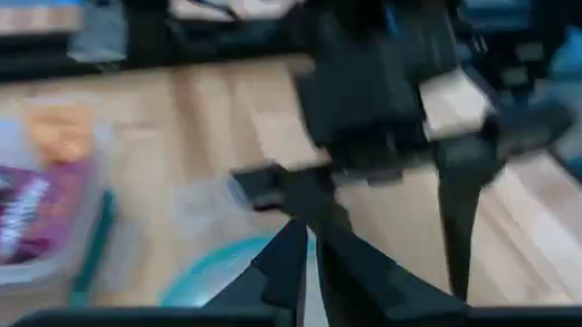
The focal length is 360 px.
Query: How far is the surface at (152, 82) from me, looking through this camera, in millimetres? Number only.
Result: 404
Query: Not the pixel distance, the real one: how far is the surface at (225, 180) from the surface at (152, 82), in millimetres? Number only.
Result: 169
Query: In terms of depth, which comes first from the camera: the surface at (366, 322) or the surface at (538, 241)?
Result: surface at (366, 322)
